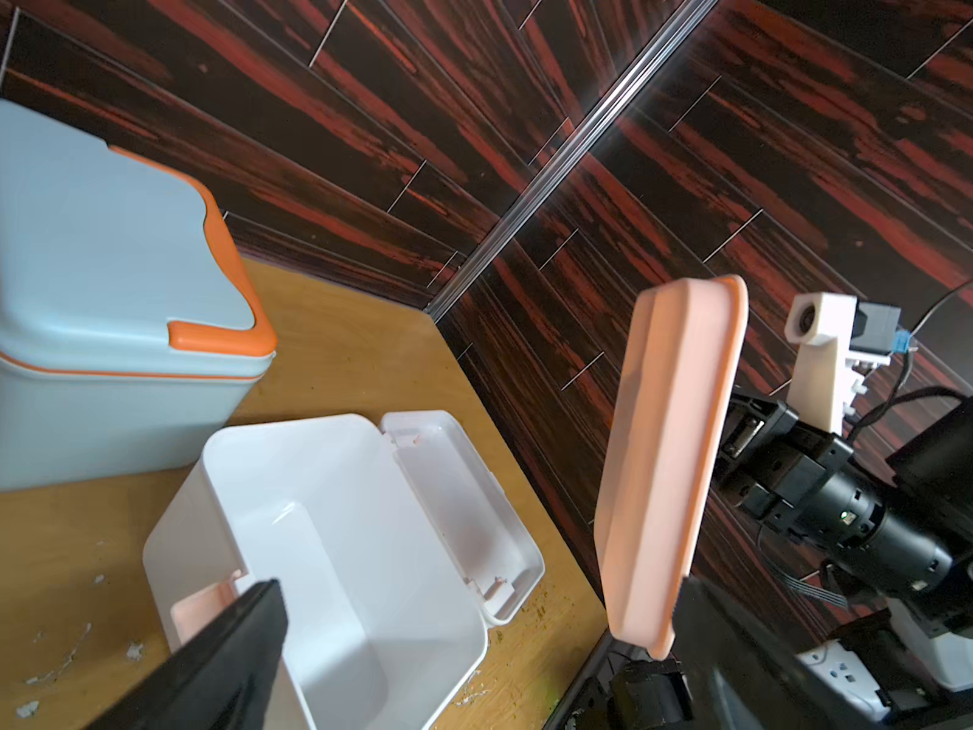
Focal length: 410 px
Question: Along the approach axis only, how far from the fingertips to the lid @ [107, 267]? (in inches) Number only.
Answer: 7.6

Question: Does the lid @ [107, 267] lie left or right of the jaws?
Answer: left

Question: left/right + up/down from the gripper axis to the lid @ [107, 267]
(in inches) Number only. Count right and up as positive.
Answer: -9.0, 1.0

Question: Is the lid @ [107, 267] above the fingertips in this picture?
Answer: yes

